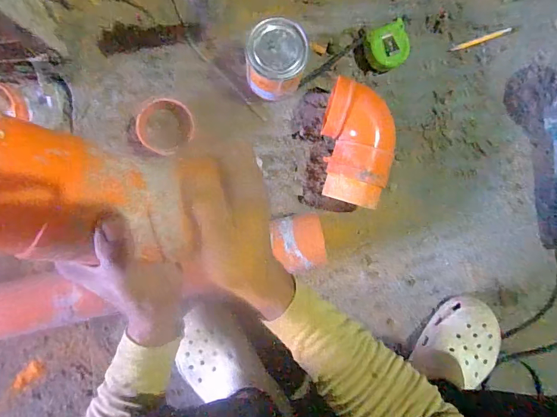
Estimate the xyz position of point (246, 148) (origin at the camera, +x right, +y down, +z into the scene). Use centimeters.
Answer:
(-5.0, -9.4, 60.8)

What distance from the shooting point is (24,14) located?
18.64 inches

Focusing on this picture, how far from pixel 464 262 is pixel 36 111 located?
2.353ft

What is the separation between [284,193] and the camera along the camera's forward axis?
61.5 cm

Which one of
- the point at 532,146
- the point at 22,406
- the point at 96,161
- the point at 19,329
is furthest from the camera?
the point at 22,406

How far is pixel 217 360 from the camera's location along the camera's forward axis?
22.56 inches

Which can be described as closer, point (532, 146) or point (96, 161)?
point (96, 161)

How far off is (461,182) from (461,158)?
3.9 cm

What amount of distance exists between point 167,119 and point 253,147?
13.4cm

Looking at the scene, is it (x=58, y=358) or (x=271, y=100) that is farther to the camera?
(x=58, y=358)

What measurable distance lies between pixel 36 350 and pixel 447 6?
0.853 metres

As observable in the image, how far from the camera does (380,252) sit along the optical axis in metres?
0.630

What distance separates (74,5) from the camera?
0.551m

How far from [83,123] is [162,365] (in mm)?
410

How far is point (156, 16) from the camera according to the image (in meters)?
0.586

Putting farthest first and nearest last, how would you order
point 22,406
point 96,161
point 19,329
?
point 22,406
point 19,329
point 96,161

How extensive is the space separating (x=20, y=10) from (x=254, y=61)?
284mm

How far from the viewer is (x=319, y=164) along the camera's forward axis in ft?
1.995

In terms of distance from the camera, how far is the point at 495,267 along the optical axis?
0.625m

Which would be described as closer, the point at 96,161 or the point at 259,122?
the point at 96,161

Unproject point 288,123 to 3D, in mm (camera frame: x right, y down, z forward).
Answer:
(15, -129, 596)

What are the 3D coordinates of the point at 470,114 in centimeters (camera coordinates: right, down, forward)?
(30.6, -15.1, 62.3)

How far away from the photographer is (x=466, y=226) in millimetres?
631
